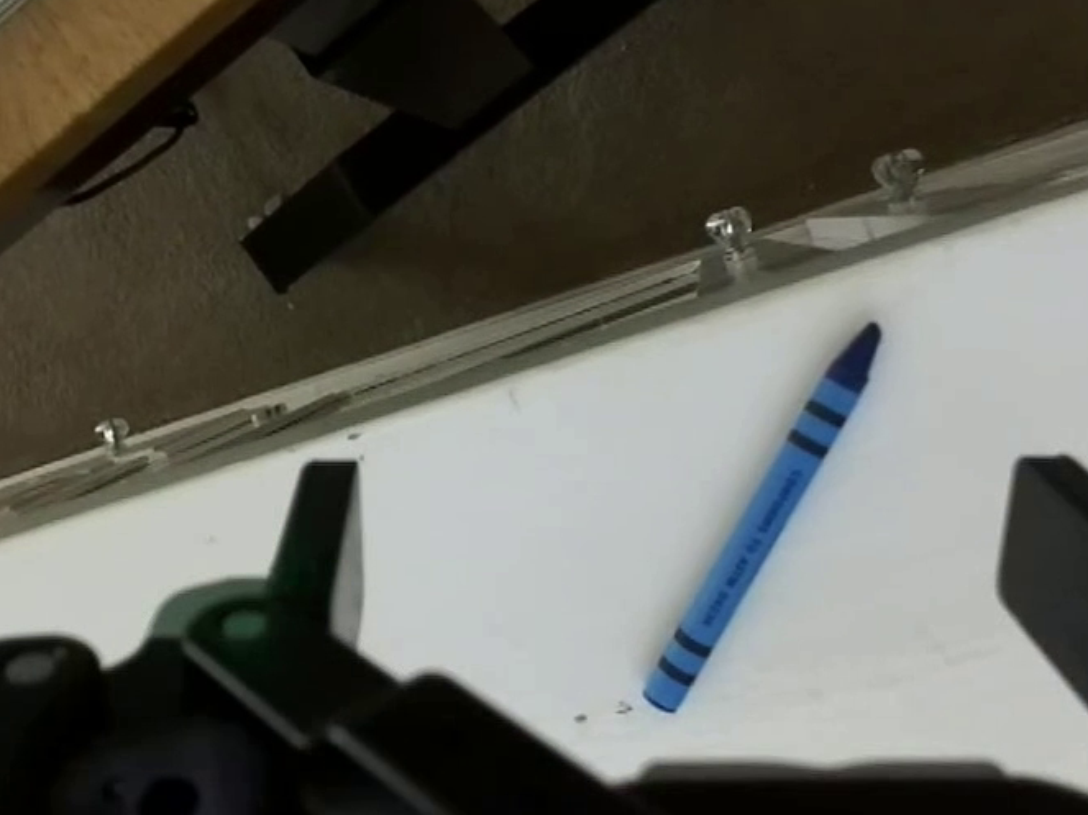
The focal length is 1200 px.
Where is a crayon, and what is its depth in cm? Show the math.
Position in the image: (760, 523)
Edge pixels: (655, 706), (877, 324)
Apparent size = √((877 − 655)² + (706 − 324)²) = 442 px
Real size ≈ 8.7 cm
Distance from the camera = focal length × real size / apparent size = 1200 × 8.7 / 442 = 23.6 cm
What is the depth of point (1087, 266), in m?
0.22
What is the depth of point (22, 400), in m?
1.34
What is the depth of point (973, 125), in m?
1.14
